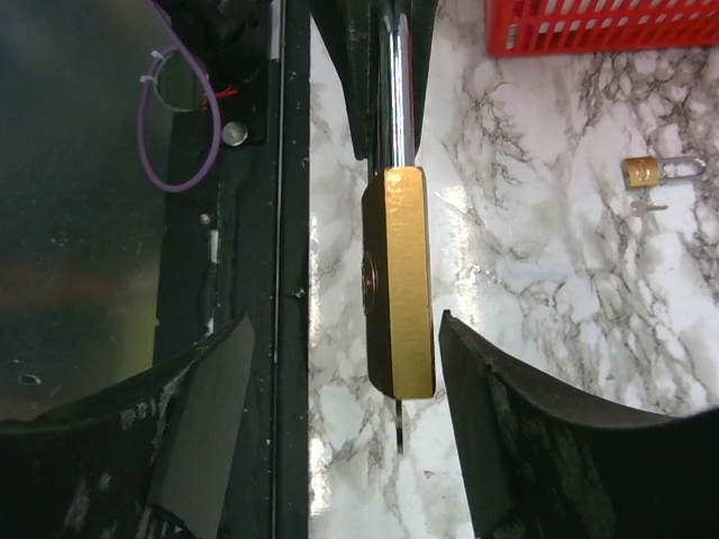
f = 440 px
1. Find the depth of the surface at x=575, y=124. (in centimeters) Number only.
45.1
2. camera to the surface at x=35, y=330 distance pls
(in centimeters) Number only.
46.4
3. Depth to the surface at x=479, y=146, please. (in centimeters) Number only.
45.7
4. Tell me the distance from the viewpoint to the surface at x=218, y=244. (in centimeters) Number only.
46.3
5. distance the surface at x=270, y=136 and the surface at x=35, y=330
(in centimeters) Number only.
32.6
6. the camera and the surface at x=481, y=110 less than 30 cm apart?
no
